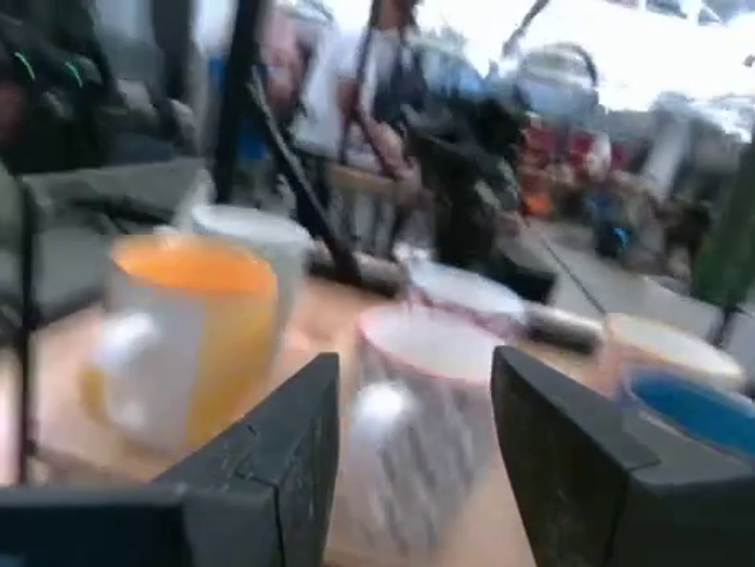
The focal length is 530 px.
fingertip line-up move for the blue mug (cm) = right: 18; down: 11
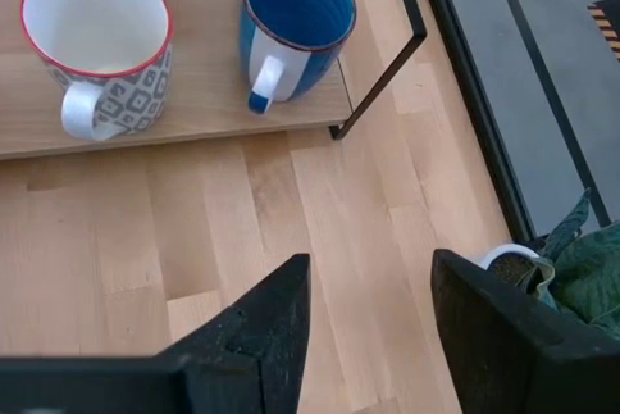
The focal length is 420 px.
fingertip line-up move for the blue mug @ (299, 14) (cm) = left: 4; up: 8
